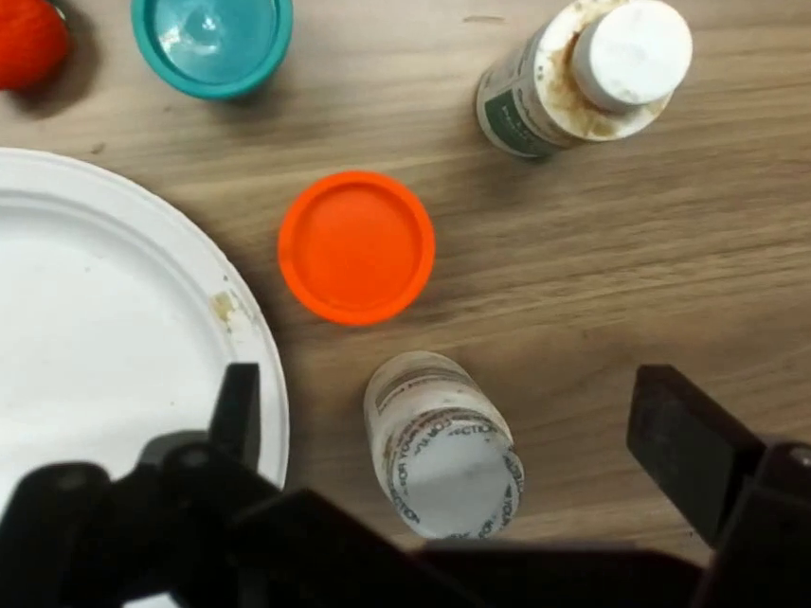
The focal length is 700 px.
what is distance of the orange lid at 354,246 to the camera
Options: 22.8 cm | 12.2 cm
22.8 cm
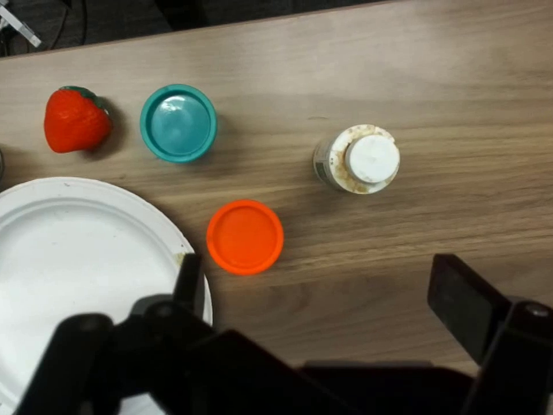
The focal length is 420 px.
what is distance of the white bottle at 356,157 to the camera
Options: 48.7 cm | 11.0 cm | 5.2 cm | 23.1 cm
23.1 cm
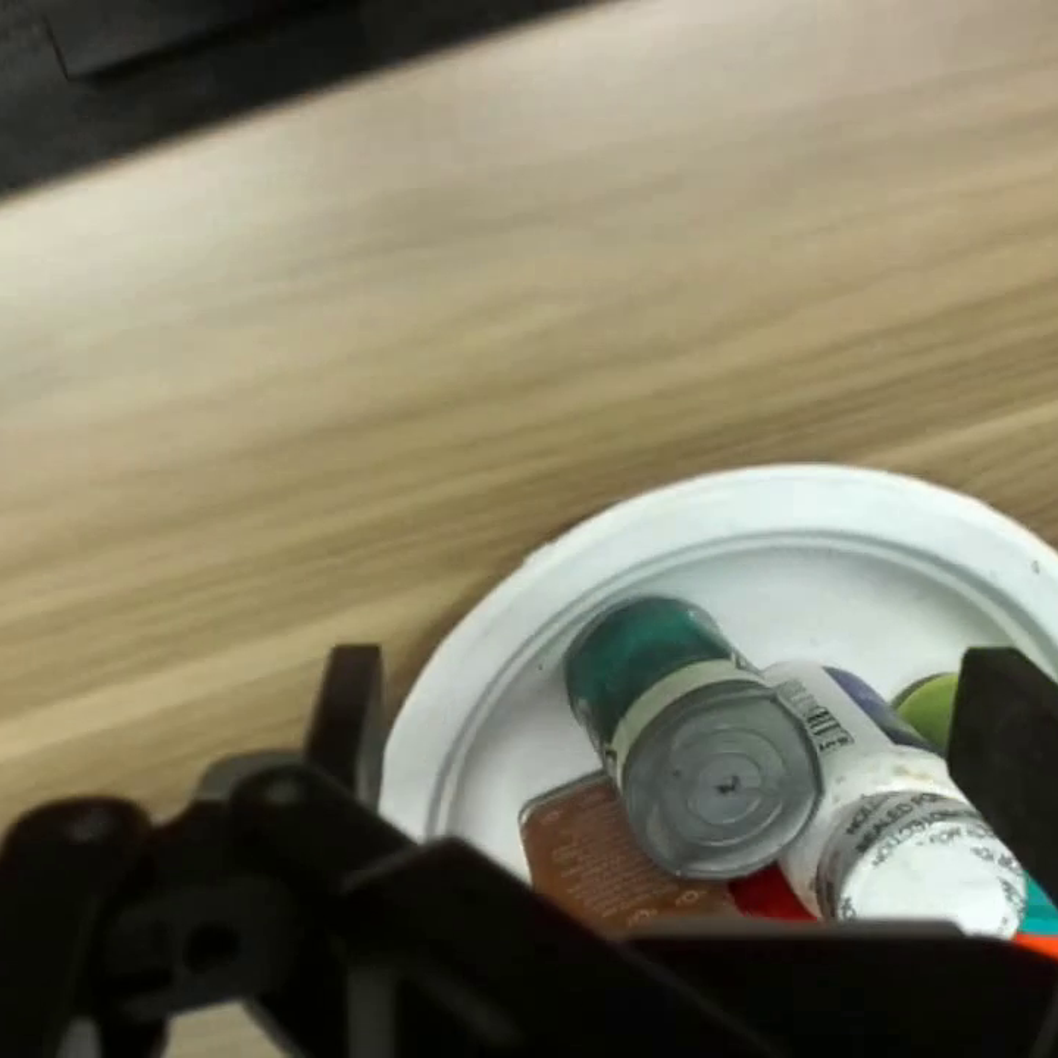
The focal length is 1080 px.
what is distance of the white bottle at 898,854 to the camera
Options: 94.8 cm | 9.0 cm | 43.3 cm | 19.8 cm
19.8 cm
